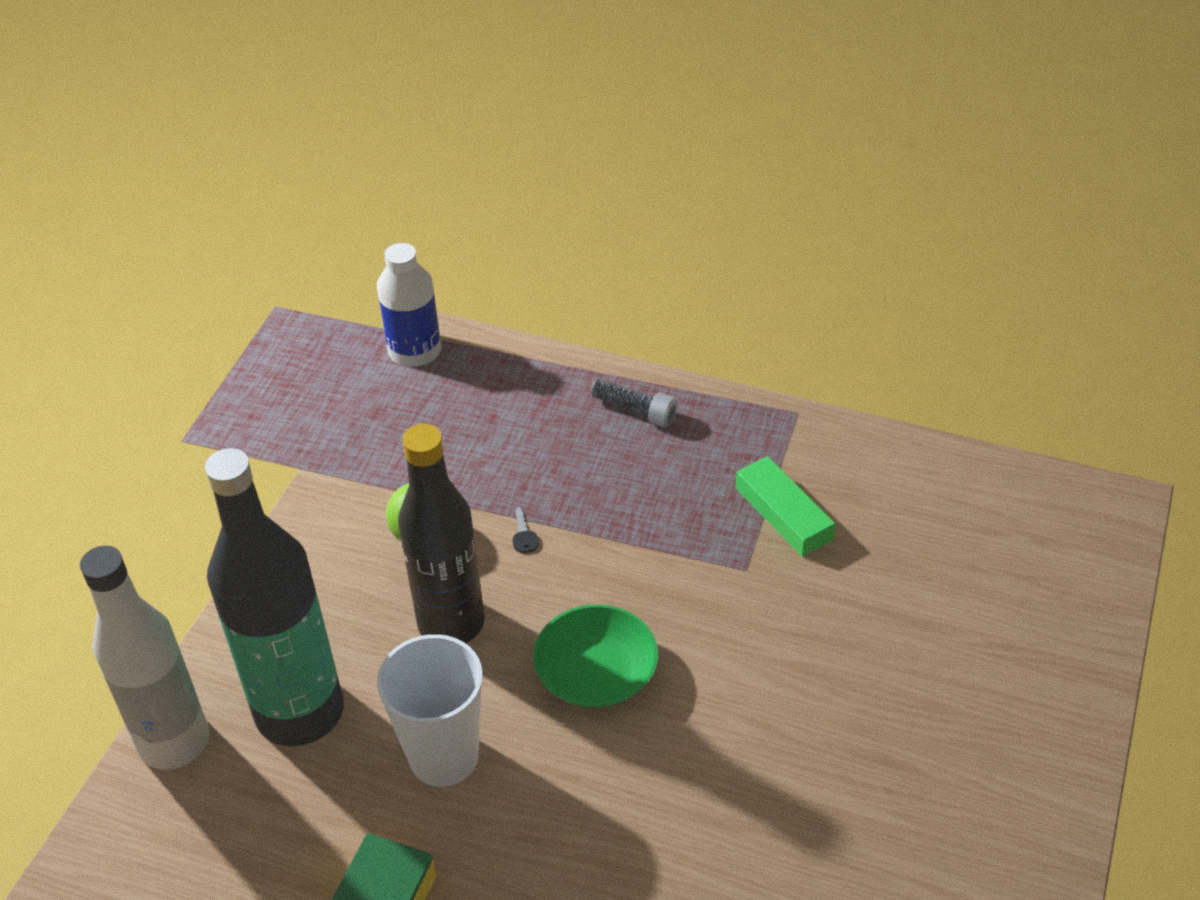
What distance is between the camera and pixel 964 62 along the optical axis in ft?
11.92

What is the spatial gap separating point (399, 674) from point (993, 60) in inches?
112.37

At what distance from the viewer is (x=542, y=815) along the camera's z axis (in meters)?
1.23

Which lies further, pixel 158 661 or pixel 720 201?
pixel 720 201

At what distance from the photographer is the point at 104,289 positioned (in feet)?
10.35

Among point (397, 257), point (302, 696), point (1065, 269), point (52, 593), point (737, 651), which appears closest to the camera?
point (302, 696)

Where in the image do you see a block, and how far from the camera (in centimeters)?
(785,506), 141.8 centimeters

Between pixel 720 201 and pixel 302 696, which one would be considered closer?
pixel 302 696

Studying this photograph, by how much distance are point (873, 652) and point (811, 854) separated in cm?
20.3

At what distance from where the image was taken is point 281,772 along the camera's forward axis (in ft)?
4.16

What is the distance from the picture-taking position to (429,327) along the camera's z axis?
1.57 metres

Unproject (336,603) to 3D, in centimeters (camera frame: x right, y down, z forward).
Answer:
(-23.5, 13.7, 138.6)

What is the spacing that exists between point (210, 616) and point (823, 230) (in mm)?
2098

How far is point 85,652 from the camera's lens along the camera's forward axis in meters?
2.53

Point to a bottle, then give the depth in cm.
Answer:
(438, 543), 125.0 cm

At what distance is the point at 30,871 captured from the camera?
47.73 inches

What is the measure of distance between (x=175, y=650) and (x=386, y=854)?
22.6 centimetres

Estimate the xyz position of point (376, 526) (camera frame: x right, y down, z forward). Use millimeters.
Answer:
(-208, 71, 1448)

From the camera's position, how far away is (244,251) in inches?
126.98
